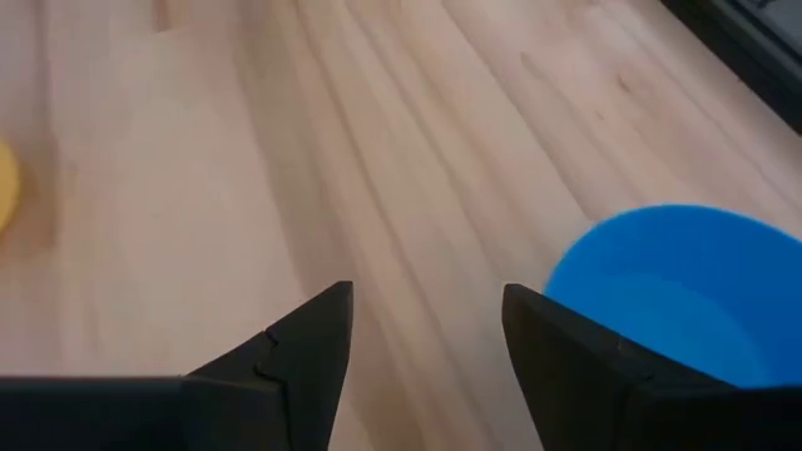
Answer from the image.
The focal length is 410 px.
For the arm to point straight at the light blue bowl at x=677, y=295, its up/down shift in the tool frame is 35 millimetres down.
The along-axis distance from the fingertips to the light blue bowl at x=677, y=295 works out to 61 millimetres.
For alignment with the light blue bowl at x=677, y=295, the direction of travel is right.
